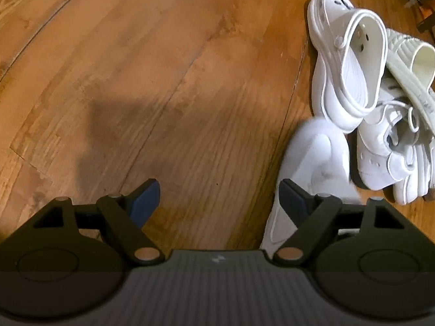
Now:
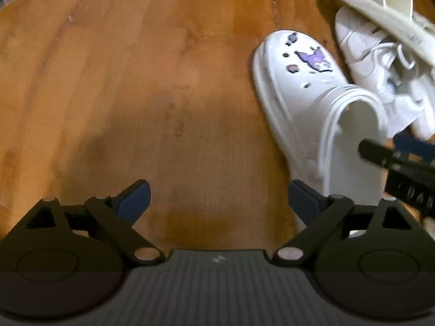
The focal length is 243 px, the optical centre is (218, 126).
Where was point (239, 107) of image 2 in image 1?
[245, 107]
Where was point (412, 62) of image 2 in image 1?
[417, 127]
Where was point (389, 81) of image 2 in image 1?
[389, 137]
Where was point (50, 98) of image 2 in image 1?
[66, 29]
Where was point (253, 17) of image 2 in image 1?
[286, 31]
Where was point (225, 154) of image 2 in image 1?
[217, 146]
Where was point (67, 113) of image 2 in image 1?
[77, 49]
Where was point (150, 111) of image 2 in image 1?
[160, 78]
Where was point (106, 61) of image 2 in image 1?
[134, 15]
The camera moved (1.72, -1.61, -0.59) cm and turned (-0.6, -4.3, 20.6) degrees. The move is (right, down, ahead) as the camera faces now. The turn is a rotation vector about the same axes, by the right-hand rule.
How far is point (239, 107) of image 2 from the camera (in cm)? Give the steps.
In image 1: (245, 107)
Lens distortion: small
Without the rotation = (245, 107) rotated by (0.6, 4.3, -20.6) degrees = (254, 93)
Shift in x = 254 − 239 = 15 px
Pixels from centre = 254 − 218 = 36 px
Depth = (focal length × move right − pixels from centre × move ahead) ÷ shift = (243 × 1.72 − 36 × (-0.59)) ÷ 15 = (417.96 − (-21.24)) ÷ 15 = 439.2 ÷ 15 = 29.3 cm
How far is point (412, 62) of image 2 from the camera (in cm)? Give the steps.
In image 1: (417, 127)
Lens distortion: too large to triangulate
Depth ≈ 22.2 cm
